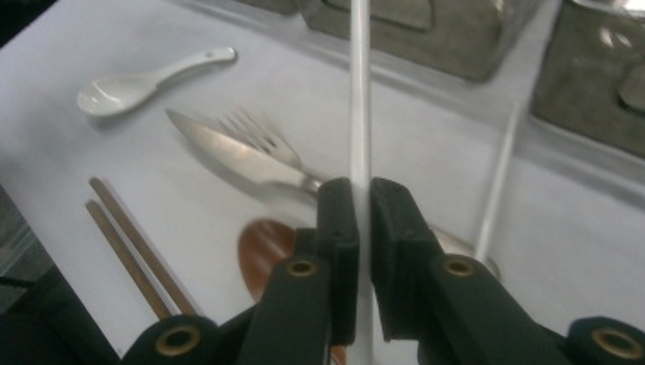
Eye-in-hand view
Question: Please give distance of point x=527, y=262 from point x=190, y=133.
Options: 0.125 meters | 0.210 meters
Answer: 0.210 meters

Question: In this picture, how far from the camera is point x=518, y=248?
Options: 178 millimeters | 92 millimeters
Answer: 178 millimeters

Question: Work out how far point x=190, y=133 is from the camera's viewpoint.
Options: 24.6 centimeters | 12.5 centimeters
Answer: 24.6 centimeters

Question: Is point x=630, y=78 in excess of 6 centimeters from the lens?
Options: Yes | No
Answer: Yes

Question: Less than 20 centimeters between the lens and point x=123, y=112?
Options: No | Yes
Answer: No

